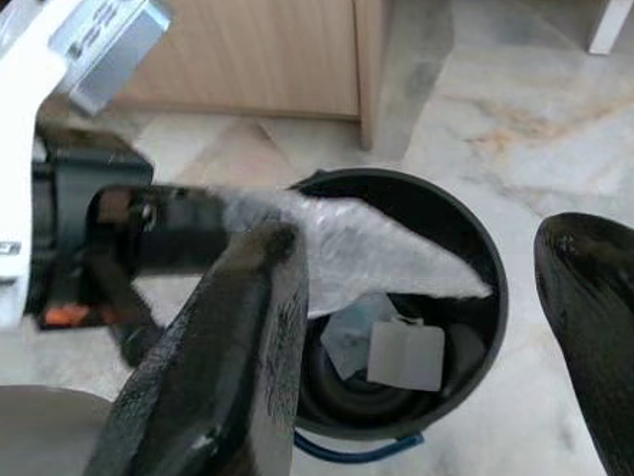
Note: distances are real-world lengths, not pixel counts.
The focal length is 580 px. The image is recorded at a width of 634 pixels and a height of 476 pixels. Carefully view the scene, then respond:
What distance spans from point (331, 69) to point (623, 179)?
509mm

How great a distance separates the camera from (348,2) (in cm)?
72.1

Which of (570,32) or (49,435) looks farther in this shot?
(570,32)

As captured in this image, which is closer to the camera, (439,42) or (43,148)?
(43,148)

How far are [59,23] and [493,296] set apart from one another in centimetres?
52.7

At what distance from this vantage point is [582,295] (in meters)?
0.08

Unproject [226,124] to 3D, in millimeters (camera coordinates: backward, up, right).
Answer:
(-1051, 200, -160)

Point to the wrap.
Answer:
[368, 255]

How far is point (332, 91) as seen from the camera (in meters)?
0.88

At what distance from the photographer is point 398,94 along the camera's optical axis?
1.04 m

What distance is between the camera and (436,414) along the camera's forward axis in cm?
53.6

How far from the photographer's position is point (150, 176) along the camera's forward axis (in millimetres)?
201

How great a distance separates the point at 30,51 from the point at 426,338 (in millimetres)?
719

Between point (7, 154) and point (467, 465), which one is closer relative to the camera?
point (7, 154)

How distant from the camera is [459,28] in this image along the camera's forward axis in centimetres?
108.8

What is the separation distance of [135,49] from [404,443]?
0.48 meters

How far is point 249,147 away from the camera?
1026 millimetres

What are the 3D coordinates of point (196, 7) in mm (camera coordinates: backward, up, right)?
(-779, 300, -157)
